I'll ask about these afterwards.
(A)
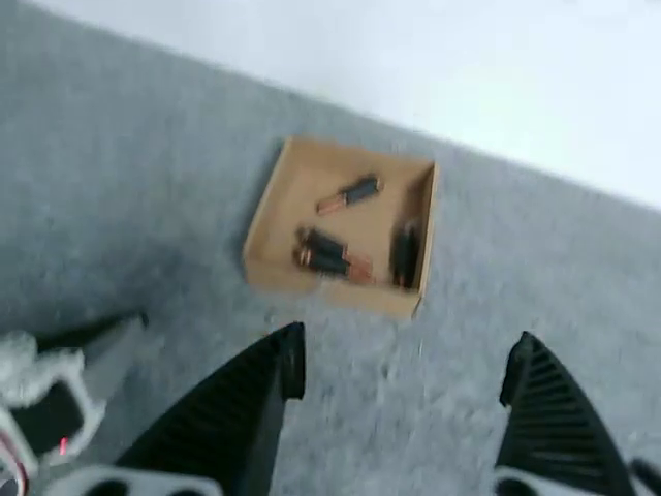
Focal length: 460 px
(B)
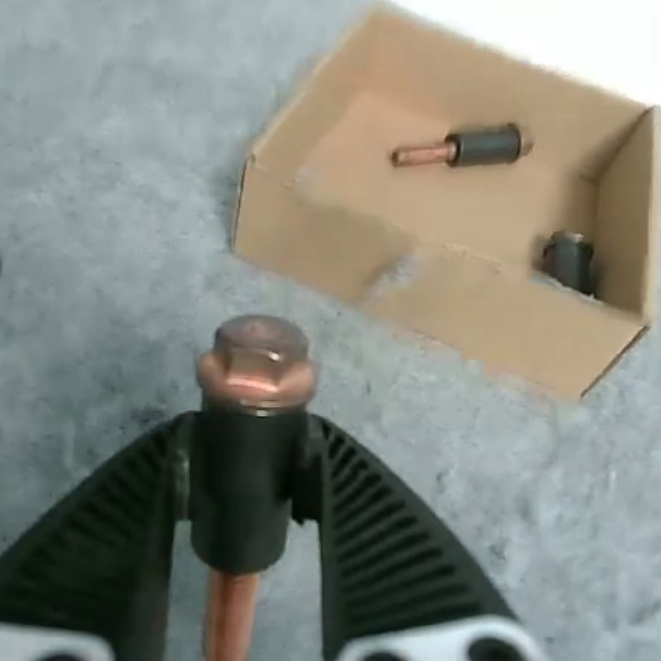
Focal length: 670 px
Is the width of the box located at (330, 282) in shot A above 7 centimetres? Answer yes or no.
Yes
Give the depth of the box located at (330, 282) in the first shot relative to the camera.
37.6 centimetres
